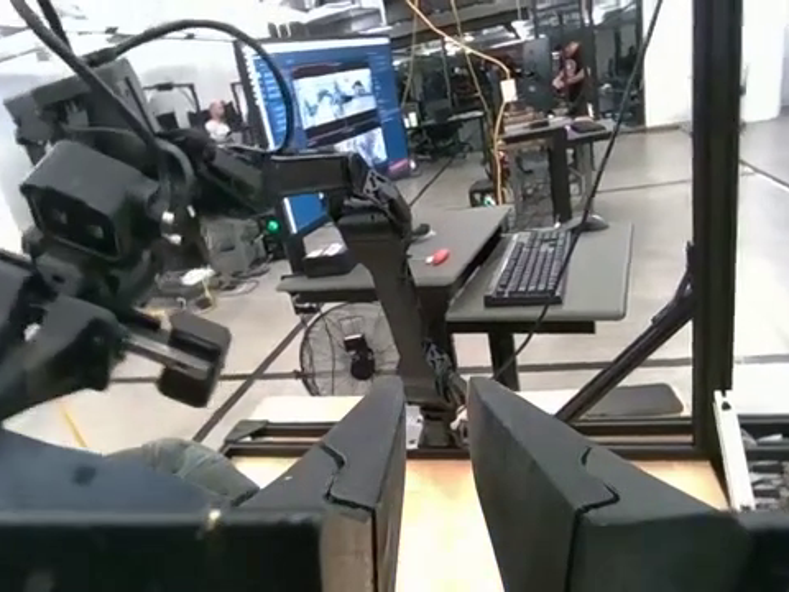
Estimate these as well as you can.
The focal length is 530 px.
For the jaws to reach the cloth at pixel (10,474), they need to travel 6.7 in left, 3.7 in down and 3.6 in forward.
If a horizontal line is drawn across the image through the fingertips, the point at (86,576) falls below it.
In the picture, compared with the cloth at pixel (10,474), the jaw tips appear higher.
